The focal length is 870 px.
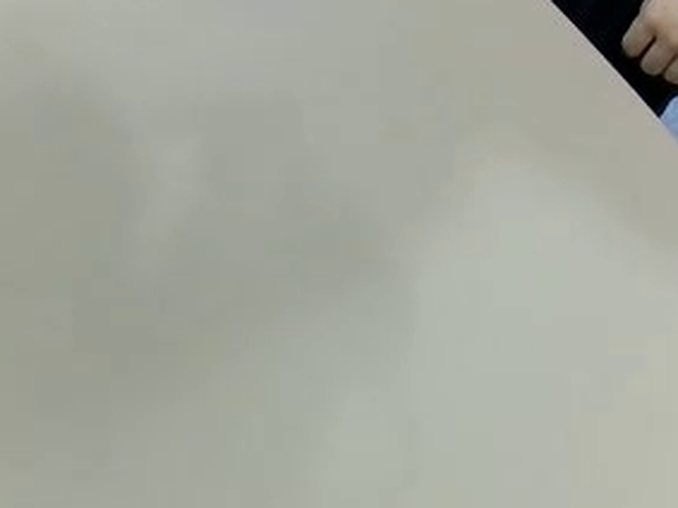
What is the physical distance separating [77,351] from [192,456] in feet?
0.257

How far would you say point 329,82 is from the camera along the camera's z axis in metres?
0.524

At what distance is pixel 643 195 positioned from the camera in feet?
1.724

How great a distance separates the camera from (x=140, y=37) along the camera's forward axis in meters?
0.521

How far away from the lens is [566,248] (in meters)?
0.492

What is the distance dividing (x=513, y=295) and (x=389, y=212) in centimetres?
8.3

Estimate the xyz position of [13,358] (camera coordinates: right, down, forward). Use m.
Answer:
(-0.160, 0.049, 0.400)

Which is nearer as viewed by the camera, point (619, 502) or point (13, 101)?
point (619, 502)

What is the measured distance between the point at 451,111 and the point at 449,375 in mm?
178

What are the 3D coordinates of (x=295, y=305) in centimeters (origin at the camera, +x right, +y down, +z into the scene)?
(-2.2, 2.6, 44.2)

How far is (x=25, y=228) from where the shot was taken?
43.8 cm

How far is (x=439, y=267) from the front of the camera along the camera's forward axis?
469 mm

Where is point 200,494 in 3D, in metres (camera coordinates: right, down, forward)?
(-0.064, 0.110, 0.382)

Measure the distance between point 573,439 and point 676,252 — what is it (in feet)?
0.497

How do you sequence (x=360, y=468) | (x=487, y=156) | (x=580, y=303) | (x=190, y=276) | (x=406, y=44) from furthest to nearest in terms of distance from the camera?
1. (x=406, y=44)
2. (x=487, y=156)
3. (x=580, y=303)
4. (x=190, y=276)
5. (x=360, y=468)

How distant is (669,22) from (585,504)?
433mm

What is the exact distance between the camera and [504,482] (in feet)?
1.350

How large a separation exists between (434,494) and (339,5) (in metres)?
0.328

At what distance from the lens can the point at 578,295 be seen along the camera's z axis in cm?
47.6

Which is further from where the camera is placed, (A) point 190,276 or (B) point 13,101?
(B) point 13,101

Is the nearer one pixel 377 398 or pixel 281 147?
pixel 377 398

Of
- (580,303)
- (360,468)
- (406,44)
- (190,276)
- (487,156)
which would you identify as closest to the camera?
(360,468)

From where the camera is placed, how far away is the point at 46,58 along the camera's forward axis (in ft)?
1.639
